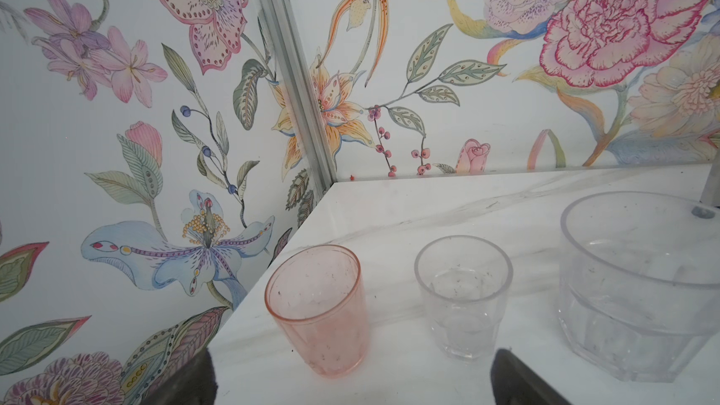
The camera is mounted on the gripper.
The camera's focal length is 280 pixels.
- The pink-tinted cup located at column 336, row 331 — how wide is it in reality (centimetres)? Round it. Format: JSON
- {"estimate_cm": 6}
- Before I go further, how long is the pink-tinted cup located at column 336, row 331 (centimetres)? Round it. Format: JSON
- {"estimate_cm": 9}
- distance from camera to the pink-tinted cup located at column 336, row 331 (centimetres)? Round it. Format: JSON
- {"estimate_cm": 19}
